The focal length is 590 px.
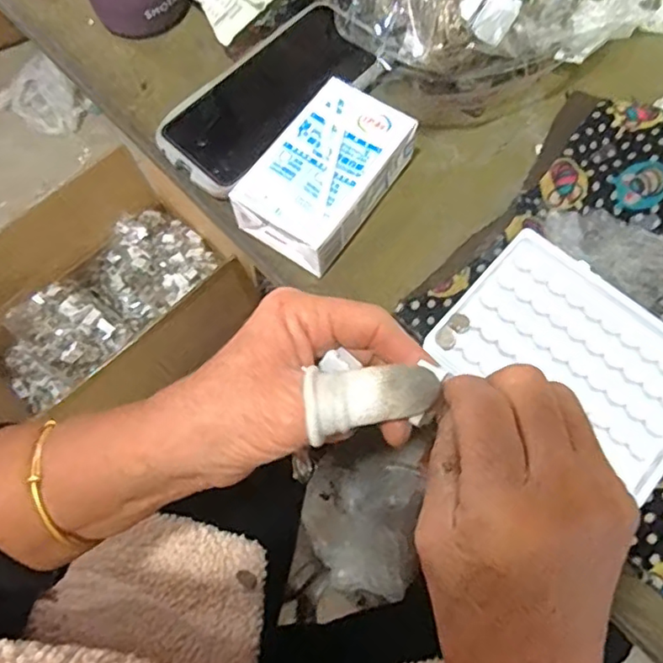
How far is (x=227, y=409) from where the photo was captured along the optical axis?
0.240m

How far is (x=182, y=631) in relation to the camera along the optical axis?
36.9cm

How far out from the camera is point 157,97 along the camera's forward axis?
0.415 m

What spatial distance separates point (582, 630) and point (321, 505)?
0.669 meters

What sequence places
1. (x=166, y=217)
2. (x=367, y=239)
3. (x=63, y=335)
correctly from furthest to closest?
1. (x=166, y=217)
2. (x=63, y=335)
3. (x=367, y=239)

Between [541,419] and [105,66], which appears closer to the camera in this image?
[541,419]

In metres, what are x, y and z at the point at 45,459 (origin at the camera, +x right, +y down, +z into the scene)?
(-0.126, 0.056, 0.263)

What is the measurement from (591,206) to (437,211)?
0.095m

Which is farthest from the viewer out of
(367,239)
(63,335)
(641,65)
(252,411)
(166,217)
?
(166,217)

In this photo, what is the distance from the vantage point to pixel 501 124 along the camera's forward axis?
0.400 meters

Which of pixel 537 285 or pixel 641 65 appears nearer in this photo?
pixel 537 285

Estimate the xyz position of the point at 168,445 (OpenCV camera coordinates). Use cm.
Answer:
(-6.7, 4.6, 24.4)

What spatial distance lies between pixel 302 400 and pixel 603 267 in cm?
21.9

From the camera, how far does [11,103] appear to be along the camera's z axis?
1263 millimetres

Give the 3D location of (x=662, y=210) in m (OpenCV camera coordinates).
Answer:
(0.202, -0.074, 0.354)

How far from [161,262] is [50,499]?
724 millimetres

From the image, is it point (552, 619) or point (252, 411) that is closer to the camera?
point (552, 619)

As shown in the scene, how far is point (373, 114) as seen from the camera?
0.353 m

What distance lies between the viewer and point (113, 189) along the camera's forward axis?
914 mm

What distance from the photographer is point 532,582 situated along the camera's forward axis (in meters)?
0.187

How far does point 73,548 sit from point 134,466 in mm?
72

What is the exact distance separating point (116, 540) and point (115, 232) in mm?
646

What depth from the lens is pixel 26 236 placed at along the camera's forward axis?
872 mm
